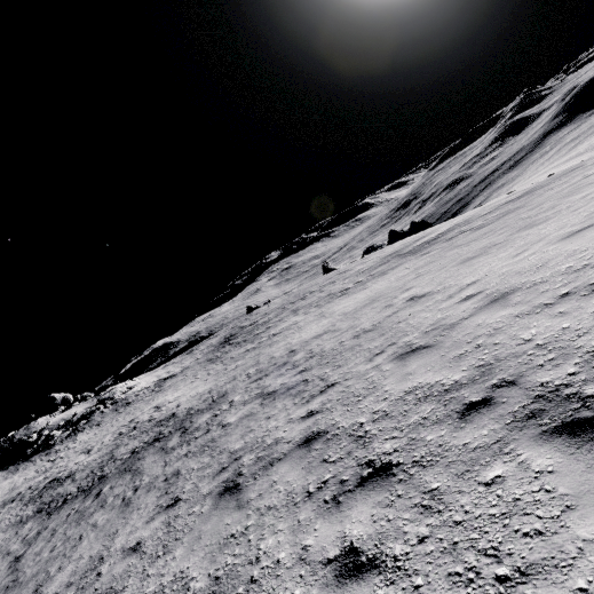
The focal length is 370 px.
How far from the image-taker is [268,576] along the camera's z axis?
392 centimetres

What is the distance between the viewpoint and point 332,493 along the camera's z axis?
14.5 ft

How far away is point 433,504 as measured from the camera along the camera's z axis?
325 centimetres

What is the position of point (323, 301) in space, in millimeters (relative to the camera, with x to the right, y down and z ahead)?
(1803, 313, 24729)

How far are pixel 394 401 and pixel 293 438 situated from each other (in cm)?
229

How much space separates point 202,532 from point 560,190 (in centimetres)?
1532

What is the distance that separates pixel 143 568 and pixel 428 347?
19.6 feet

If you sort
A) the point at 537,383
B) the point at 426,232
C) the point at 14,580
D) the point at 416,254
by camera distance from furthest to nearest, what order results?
the point at 426,232 > the point at 416,254 > the point at 14,580 > the point at 537,383

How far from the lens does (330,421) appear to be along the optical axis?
6375 millimetres

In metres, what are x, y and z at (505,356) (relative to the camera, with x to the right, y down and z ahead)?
(2.59, 0.74, 4.50)

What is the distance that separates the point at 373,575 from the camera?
3022 mm

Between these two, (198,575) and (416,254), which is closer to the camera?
(198,575)

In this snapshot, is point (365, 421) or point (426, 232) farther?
point (426, 232)

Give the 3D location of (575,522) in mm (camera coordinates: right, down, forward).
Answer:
(1710, 1384, 2262)

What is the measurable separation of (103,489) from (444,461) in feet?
49.1

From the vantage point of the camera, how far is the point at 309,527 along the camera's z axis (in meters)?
4.17

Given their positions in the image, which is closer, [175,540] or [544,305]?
[544,305]

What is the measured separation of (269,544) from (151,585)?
2.41 meters

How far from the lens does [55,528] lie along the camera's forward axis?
44.5ft

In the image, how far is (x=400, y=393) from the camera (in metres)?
5.56

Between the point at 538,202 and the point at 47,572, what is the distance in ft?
62.5

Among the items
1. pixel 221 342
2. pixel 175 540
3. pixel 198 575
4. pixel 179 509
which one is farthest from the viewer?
pixel 221 342

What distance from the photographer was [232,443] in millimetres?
9310
